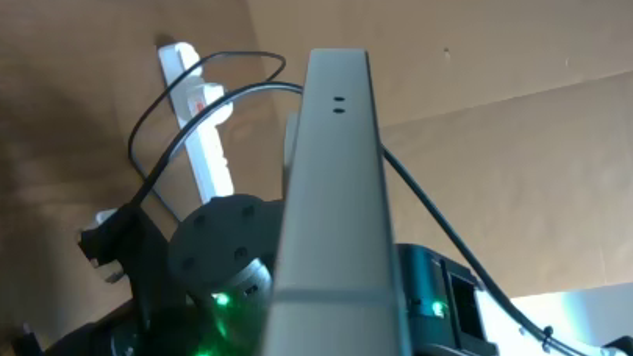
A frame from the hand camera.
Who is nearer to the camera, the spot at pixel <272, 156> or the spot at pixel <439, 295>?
spot at pixel <439, 295>
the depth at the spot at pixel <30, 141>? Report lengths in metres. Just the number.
0.397
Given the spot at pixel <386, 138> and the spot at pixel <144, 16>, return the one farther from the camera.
spot at pixel <386, 138>
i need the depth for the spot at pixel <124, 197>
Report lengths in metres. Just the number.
0.498
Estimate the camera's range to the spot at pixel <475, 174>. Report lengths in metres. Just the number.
0.990
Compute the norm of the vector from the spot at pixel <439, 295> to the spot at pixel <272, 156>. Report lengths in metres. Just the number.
0.721
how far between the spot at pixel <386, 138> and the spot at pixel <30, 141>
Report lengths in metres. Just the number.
0.714
